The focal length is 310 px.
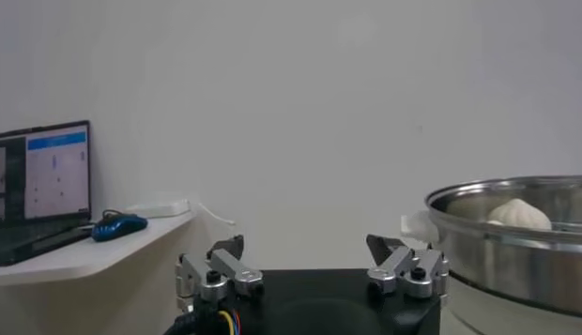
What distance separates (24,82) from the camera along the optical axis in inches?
31.40

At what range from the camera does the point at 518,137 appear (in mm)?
644

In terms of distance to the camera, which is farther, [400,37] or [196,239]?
[196,239]

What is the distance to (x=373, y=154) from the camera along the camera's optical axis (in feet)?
2.245

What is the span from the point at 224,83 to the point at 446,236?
0.570 m

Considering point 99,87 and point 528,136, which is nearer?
point 528,136

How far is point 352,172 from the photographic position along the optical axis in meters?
0.692

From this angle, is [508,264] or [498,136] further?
[498,136]

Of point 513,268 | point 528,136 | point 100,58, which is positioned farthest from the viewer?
point 100,58

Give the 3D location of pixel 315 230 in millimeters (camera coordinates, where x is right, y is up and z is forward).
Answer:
(57, -144, 710)

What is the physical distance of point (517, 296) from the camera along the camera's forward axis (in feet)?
0.930

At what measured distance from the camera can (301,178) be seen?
2.321 feet

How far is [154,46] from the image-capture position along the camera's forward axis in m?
0.744

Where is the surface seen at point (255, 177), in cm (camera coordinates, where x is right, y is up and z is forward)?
(-8.2, -2.4, 72.1)

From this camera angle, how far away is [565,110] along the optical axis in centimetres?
63.0

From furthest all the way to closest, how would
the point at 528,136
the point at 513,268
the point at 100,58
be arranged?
1. the point at 100,58
2. the point at 528,136
3. the point at 513,268

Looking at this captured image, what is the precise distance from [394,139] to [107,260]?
22.79 inches

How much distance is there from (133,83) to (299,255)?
581 millimetres

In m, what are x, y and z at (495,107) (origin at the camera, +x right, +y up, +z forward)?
(0.431, 0.127, 0.647)

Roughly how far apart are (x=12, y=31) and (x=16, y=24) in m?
0.020

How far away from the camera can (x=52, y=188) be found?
0.764m

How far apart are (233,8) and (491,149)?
2.148 feet

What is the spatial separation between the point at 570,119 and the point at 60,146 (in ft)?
3.836
